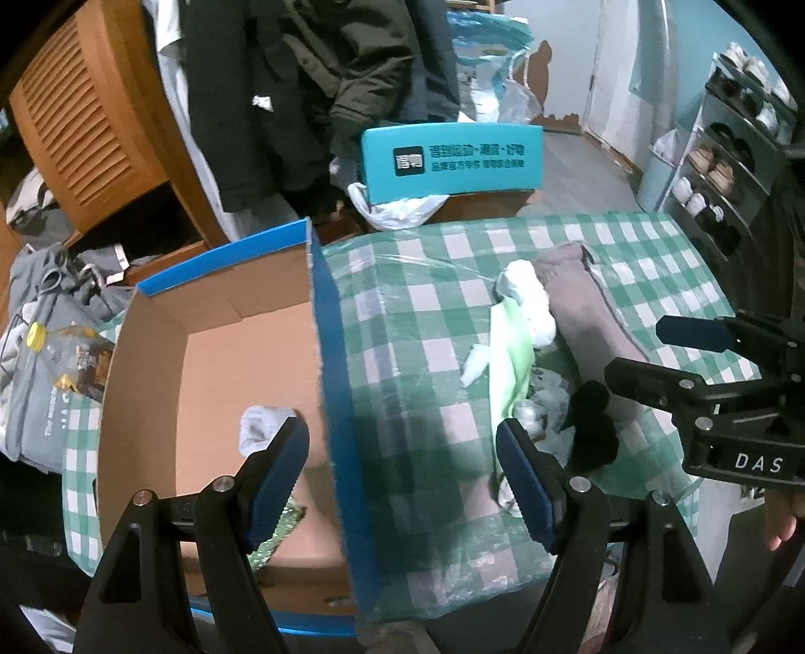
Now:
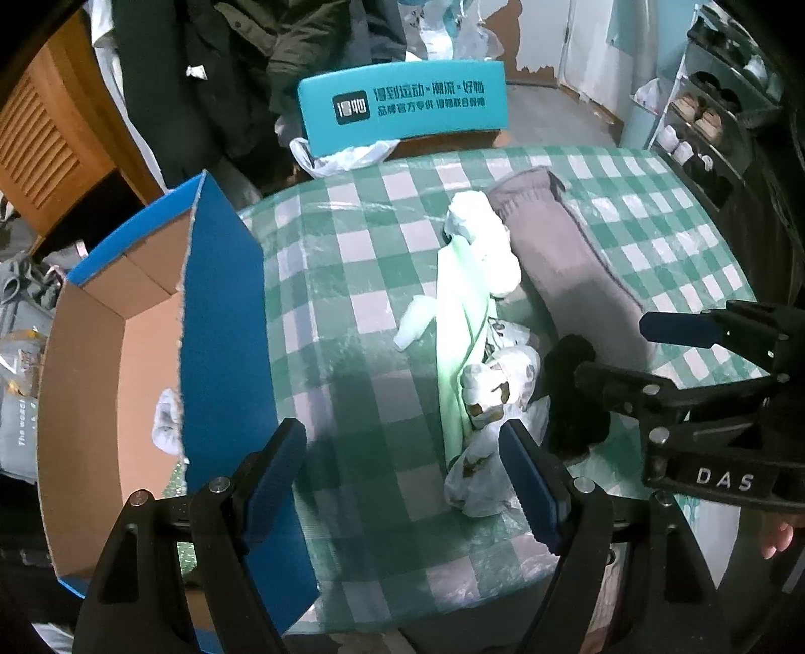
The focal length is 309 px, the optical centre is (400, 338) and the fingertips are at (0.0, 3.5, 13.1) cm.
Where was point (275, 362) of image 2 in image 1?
[356, 389]
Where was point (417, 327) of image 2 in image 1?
[477, 370]
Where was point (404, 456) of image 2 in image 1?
[464, 469]
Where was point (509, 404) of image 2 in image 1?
[547, 430]
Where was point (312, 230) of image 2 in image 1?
[386, 279]
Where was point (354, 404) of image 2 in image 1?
[426, 427]
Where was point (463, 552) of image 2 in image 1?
[506, 545]
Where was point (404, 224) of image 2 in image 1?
[462, 281]
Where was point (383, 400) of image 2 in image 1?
[449, 426]
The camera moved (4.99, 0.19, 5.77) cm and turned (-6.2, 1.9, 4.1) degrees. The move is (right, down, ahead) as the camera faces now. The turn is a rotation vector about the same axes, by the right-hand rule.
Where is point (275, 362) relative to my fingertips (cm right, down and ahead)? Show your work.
Same point in image 1: (356, 389)
Lens distortion: too large to triangulate
Depth ≈ 22.6 cm
Right of the camera ≈ -9.8 cm
Down from the camera ≈ 1.8 cm
Offset = (right, down, depth) − fingertips = (-9.8, 1.8, 22.6) − (0.0, 3.5, 13.1) = (-9.8, -1.7, 9.5) cm
Is that point where the fingertips would close? no
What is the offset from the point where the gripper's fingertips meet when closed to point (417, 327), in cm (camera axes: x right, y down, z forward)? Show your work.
Same point in image 1: (477, 370)
Lens distortion: small
Without the rotation = (477, 370) rotated by (6.2, -1.9, -4.1) degrees = (467, 331)
Parallax in x = 467 − 417 = 50 px
Pixels from centre = 467 − 400 = 67 px
Depth = (focal length × move right − pixels from centre × move ahead) ÷ parallax = (309 × 4.99 − 67 × 5.77) ÷ 50 = (1541.91 − 386.59) ÷ 50 = 1155.32 ÷ 50 = 23.1 cm
Right of the camera = (x − centre x) × depth ÷ focal length = (417 − 400) × 23.1 ÷ 309 = 1.3 cm
Down from the camera = (y − centre y) × depth ÷ focal length = (327 − 338) × 23.1 ÷ 309 = -0.8 cm
Offset = (right, down, depth) − fingertips = (1.3, -0.8, 23.1) − (0.0, 3.5, 13.1) = (1.3, -4.3, 10.0) cm
Is that point where the fingertips would close? no
